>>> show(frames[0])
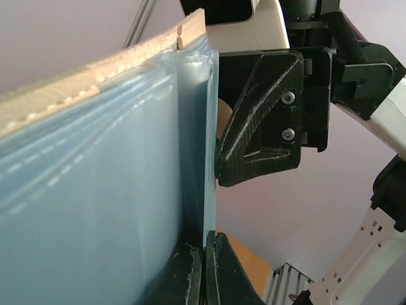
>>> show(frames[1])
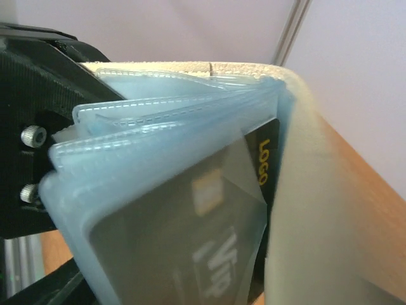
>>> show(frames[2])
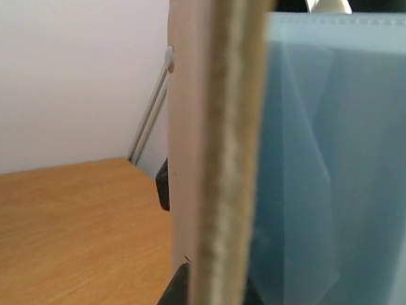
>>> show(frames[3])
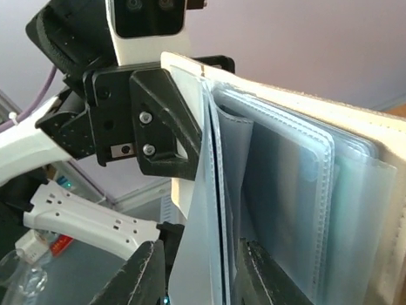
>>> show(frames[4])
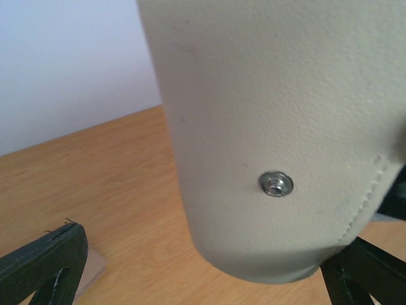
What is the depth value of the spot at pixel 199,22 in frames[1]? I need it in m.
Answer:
0.543 meters.
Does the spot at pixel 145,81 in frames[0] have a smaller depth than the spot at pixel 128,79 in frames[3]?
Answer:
Yes.
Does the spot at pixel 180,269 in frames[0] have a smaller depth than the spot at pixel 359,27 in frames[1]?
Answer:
Yes.
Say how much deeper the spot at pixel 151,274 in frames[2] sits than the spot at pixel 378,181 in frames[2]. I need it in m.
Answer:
0.573 meters.
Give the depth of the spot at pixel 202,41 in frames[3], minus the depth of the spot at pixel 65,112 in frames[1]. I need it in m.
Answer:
0.572 meters.
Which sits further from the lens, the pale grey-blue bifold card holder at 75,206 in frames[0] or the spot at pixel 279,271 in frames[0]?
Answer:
The spot at pixel 279,271 in frames[0].
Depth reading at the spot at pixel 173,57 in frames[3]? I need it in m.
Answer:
0.186 meters.
